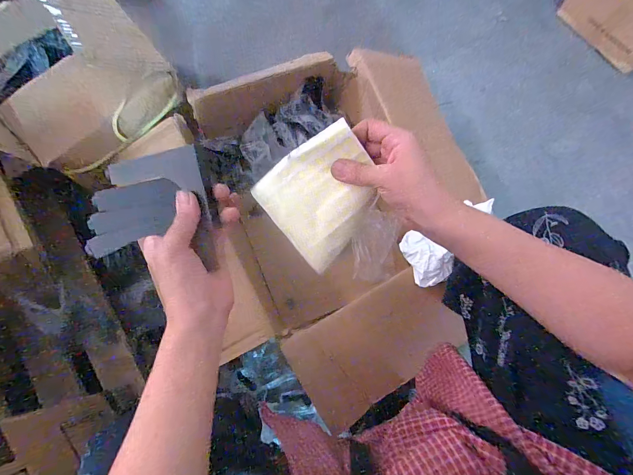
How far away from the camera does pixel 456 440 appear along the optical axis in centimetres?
35.7

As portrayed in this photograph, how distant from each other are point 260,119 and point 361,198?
53.7cm

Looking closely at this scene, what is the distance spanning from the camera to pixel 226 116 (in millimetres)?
756

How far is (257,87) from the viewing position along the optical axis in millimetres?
756

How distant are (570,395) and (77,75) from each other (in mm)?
922

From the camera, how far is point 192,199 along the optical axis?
30.2 centimetres

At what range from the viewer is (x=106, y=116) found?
0.650 meters

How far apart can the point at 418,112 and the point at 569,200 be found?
1.690 ft

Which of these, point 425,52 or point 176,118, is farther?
point 425,52

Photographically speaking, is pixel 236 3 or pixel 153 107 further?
pixel 236 3

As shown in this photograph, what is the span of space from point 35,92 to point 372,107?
0.726 meters

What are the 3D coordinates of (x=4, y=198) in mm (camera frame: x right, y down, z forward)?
(-559, -70, 566)

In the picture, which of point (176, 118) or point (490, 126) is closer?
point (176, 118)

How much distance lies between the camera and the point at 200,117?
73.5cm

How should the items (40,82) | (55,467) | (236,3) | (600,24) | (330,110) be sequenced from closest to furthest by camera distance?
(55,467), (40,82), (330,110), (236,3), (600,24)

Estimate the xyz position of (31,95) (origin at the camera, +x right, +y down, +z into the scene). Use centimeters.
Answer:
(-56.1, -27.9, 62.3)

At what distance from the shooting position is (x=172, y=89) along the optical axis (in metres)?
0.736

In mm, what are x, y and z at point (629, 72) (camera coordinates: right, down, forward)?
(1148, -603, 1161)

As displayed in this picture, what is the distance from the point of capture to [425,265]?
574mm

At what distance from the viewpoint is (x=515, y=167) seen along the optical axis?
1.027 m

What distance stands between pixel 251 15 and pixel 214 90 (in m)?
0.490

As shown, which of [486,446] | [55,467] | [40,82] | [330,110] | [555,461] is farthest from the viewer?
[330,110]
